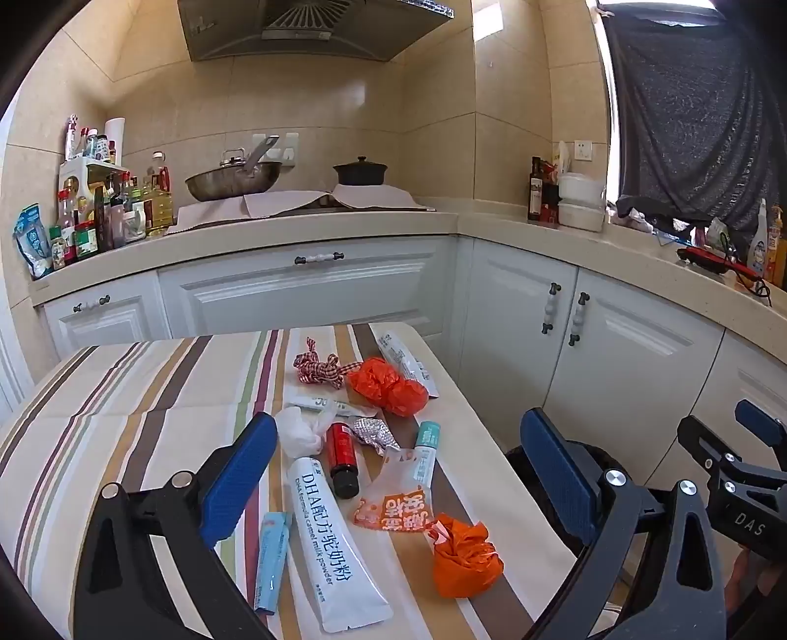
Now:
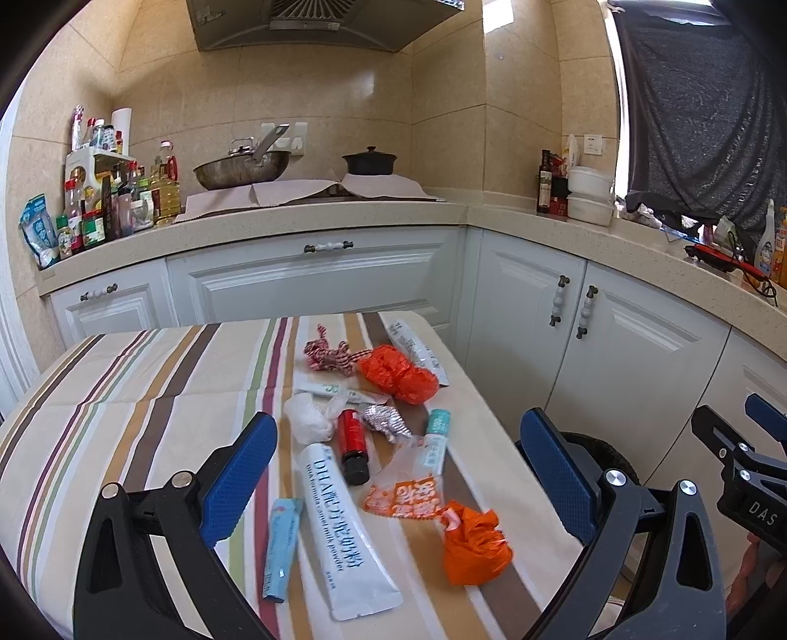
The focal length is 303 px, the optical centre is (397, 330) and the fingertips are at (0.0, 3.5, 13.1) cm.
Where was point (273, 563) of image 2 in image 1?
[263, 576]
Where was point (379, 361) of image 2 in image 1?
[368, 373]
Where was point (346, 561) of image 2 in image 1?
[335, 574]
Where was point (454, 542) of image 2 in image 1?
[443, 555]
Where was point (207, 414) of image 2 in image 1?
[199, 427]
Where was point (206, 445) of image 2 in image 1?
[201, 453]
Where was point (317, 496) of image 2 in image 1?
[307, 510]
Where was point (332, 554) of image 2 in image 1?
[322, 568]
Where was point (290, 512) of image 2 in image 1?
[280, 526]
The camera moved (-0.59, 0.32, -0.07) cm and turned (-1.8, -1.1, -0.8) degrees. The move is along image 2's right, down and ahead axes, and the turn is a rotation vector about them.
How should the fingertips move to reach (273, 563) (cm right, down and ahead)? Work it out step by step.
Same point in image 1: (263, 576)
Lens distortion: too large to triangulate
Depth by eye ≈ 13.7 cm
Right of the camera ≈ -7.9 cm
Down from the camera ≈ 14.7 cm
From the fingertips = (right, down, depth) - fingertips = (-7.9, 14.7, 13.7) - (0.0, 3.5, 13.1) = (-7.9, 11.2, 0.6) cm
Between the fingers? no
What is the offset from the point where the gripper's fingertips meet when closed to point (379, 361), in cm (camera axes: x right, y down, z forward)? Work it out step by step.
Same point in image 1: (368, 373)
Lens distortion: small
Corrected for the turn = (368, 373) rotated by (1.8, 1.1, 0.8) degrees = (373, 363)
Disparity in x = 373 - 379 = -6 px, too small to triangulate
Depth by eye ≈ 30.5 cm
Right of the camera = (x - centre x) · depth / focal length = (379 - 397) · 30.5 / 303 = -1.8 cm
Down from the camera = (y - centre y) · depth / focal length = (361 - 330) · 30.5 / 303 = 3.1 cm
From the fingertips = (right, down, depth) - fingertips = (-1.8, 3.1, 30.5) - (0.0, 3.5, 13.1) = (-1.8, -0.4, 17.4) cm
Between the fingers? no
